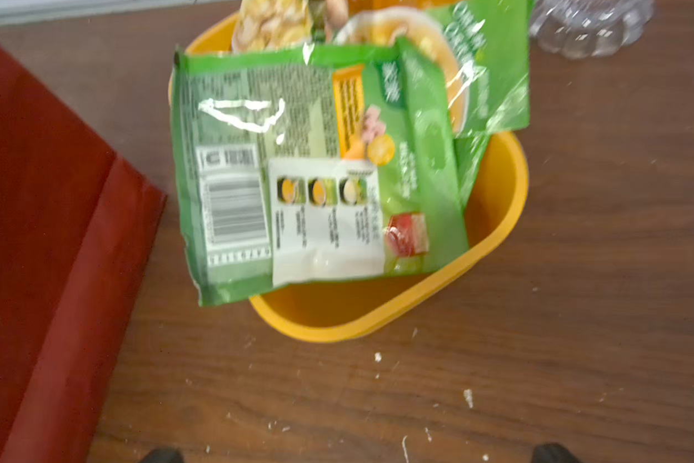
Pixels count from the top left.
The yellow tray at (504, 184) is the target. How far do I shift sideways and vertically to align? right 9.5 cm; up 1.9 cm
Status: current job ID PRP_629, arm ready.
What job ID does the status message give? PRP_629
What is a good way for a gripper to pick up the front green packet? Pinch it gently by an edge
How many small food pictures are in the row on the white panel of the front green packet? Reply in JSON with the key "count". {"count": 3}
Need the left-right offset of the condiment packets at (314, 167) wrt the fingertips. left 1.3 cm
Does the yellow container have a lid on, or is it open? The yellow container is open at the top.
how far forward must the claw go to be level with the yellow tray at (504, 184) 14.5 cm
